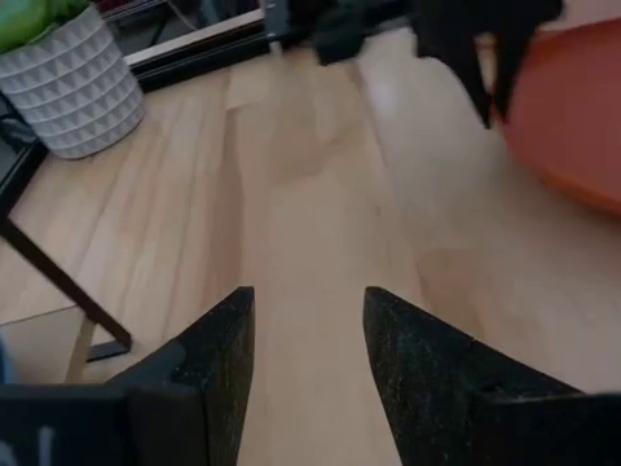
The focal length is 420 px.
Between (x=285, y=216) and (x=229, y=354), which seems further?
(x=285, y=216)

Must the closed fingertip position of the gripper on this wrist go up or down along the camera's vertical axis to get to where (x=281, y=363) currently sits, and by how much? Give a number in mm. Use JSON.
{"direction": "down", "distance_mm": 51}

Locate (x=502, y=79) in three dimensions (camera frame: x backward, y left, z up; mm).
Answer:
(-249, -110, 88)

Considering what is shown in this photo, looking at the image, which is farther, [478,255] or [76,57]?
[76,57]

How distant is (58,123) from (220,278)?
0.993 ft

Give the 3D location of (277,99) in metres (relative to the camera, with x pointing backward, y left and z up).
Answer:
(-0.439, 0.035, 0.140)

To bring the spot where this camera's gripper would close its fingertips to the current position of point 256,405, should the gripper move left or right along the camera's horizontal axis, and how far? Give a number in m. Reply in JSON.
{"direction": "left", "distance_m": 0.029}

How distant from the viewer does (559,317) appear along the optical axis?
20.8 cm

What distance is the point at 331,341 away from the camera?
228 millimetres

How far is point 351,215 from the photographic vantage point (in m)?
0.292

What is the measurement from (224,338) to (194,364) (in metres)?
0.010

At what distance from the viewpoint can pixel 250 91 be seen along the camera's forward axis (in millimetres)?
469

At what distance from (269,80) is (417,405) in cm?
45.1

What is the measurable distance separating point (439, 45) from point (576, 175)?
0.363 feet

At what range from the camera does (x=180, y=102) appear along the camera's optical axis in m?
0.503

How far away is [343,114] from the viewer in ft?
1.261

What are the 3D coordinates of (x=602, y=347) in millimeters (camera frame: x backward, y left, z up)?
(-195, -129, -51)

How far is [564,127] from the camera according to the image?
286mm

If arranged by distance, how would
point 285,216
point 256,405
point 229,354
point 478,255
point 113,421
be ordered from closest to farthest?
point 113,421
point 229,354
point 256,405
point 478,255
point 285,216

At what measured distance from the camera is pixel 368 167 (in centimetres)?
32.2

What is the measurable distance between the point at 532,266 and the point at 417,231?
0.066 metres

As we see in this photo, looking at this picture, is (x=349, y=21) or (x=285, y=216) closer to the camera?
(x=349, y=21)

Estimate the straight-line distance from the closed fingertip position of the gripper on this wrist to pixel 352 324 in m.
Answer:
0.128

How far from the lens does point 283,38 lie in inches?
20.02

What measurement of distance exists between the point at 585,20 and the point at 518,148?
21.4 cm

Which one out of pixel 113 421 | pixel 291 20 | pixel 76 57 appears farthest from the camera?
pixel 291 20

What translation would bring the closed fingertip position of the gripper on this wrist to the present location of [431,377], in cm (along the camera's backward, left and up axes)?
(3.7, -1.9, -0.4)
